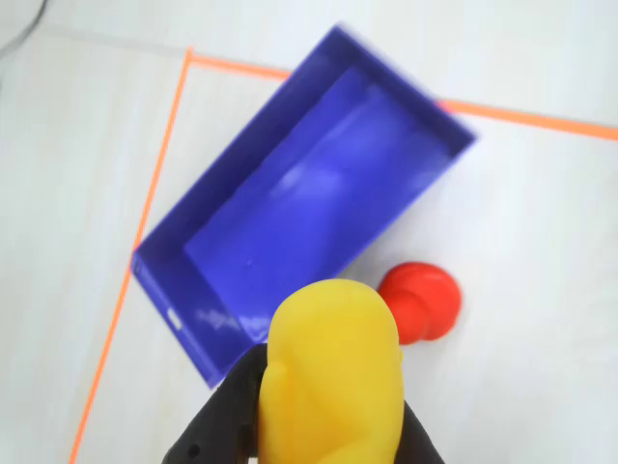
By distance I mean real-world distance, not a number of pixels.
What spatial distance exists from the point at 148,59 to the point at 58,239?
221 mm

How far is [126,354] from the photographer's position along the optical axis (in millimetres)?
321

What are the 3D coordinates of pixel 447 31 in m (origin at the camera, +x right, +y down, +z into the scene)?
(0.135, -0.181, 0.273)

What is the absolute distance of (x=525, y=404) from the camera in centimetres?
20.9

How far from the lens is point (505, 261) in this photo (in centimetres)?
23.1

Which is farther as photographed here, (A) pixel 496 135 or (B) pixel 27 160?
(B) pixel 27 160

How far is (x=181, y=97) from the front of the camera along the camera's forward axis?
0.349 m

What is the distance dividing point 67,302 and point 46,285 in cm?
3.7

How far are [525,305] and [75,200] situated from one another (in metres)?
0.430

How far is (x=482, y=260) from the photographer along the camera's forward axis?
23.6 centimetres

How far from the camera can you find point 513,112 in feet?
0.812

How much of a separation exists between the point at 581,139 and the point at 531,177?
4.2 cm

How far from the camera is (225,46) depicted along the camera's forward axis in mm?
337

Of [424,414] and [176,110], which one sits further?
[176,110]

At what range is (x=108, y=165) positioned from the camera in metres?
0.366

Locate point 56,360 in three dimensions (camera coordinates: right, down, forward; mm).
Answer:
(-234, 110, 349)

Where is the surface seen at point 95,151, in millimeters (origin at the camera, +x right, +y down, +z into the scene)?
(-208, -114, 374)

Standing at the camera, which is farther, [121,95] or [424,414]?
[121,95]

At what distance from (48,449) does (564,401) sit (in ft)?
1.417

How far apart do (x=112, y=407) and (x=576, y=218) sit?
1.319 feet

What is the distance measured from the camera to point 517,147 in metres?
0.244
